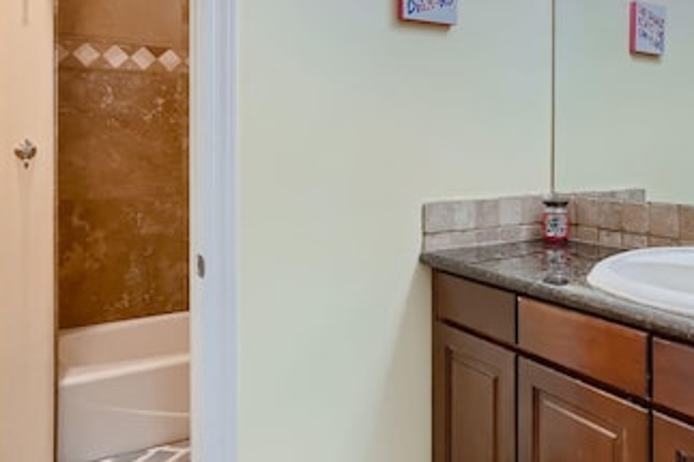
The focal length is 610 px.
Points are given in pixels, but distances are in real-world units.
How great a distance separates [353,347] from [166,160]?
1.67 metres

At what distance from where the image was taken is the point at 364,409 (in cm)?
183

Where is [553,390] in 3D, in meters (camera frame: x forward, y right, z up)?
(1.45, 0.49, -0.37)

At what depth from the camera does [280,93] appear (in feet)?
5.23

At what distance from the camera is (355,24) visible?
1.66 metres

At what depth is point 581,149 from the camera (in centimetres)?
197

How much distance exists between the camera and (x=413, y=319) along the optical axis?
187 centimetres

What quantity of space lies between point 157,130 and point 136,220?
422 millimetres

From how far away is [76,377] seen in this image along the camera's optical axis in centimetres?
259

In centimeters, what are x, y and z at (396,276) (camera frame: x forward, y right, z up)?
(182, 15, -12)

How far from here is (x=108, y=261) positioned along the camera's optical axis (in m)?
3.03

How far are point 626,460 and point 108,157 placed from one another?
2.48 metres

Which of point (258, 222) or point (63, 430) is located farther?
point (63, 430)

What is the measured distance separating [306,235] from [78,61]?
1.75m

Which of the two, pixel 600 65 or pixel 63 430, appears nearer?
pixel 600 65

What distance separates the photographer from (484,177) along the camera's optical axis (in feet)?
6.28

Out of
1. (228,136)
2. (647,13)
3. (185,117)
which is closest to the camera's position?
(228,136)

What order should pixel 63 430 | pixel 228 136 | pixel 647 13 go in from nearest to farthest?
1. pixel 228 136
2. pixel 647 13
3. pixel 63 430

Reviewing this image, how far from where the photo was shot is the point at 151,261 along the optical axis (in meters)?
3.10

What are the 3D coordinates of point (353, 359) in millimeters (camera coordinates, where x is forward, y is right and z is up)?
(1798, 33, -348)

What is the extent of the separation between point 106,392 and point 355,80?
1610 mm

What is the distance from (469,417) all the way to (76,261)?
1970 millimetres

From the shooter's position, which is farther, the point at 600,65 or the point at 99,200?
the point at 99,200
